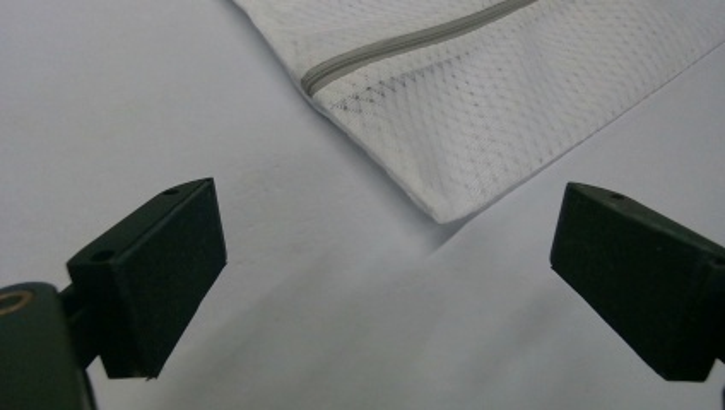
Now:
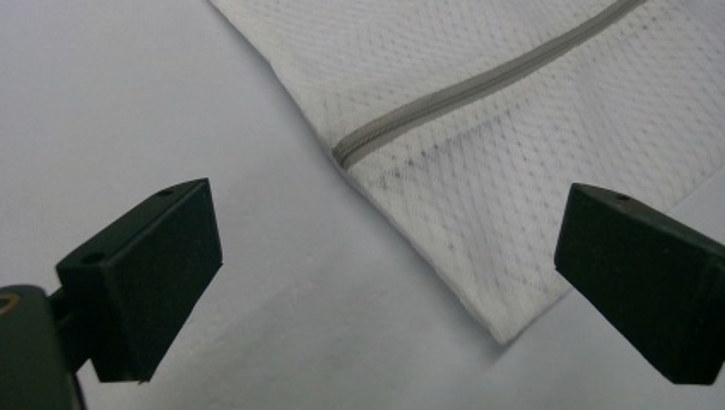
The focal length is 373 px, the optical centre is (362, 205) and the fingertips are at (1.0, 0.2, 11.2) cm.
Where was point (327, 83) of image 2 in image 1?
[298, 29]
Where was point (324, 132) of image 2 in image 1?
[293, 65]
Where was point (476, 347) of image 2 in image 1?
[420, 235]
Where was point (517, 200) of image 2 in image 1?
[463, 125]
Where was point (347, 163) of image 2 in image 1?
[313, 89]
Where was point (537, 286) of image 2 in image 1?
[476, 188]
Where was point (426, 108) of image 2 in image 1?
[385, 48]
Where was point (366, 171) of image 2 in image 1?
[329, 95]
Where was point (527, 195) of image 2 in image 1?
[472, 121]
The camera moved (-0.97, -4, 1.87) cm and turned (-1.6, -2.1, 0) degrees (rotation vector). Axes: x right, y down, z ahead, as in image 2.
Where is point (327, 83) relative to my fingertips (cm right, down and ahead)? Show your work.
Same point in image 1: (298, 29)
Lens distortion: small
Without the rotation = (298, 29) rotated by (1.6, 2.1, 0) degrees = (311, 17)
Disparity in y = 17 - 83 = -66 px
Pixels from centre = 17 - 205 = -188 px
Depth = (focal length · move down - pixels from centre · move ahead) / disparity = (373 · (-4) - (-188) · 1.87) / (-66) = (-1492 - (-351.56)) / (-66) = -1140.44 / (-66) = 17.3 cm
Right of the camera = (x - centre x) · depth / focal length = (327 - 362) · 17.3 / 373 = -1.6 cm
Down from the camera = (y - centre y) · depth / focal length = (83 - 205) · 17.3 / 373 = -5.7 cm
From the fingertips = (right, down, depth) - fingertips = (-1.6, -5.7, 17.3) - (1.0, 0.2, 11.2) = (-2.6, -5.9, 6.1) cm
Between the fingers? no
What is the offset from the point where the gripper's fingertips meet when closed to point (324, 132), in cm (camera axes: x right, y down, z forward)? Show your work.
Same point in image 1: (293, 65)
Lens distortion: small
Without the rotation = (293, 65) rotated by (1.6, 2.1, 0) degrees = (306, 54)
Disparity in y = 54 - 132 = -78 px
Pixels from centre = 54 - 205 = -151 px
Depth = (focal length · move down - pixels from centre · move ahead) / disparity = (373 · (-4) - (-151) · 1.87) / (-78) = (-1492 - (-282.37)) / (-78) = -1209.63 / (-78) = 15.5 cm
Right of the camera = (x - centre x) · depth / focal length = (324 - 362) · 15.5 / 373 = -1.6 cm
Down from the camera = (y - centre y) · depth / focal length = (132 - 205) · 15.5 / 373 = -3.0 cm
From the fingertips = (right, down, depth) - fingertips = (-1.6, -3.0, 15.5) - (1.0, 0.2, 11.2) = (-2.6, -3.2, 4.3) cm
Between the fingers? no
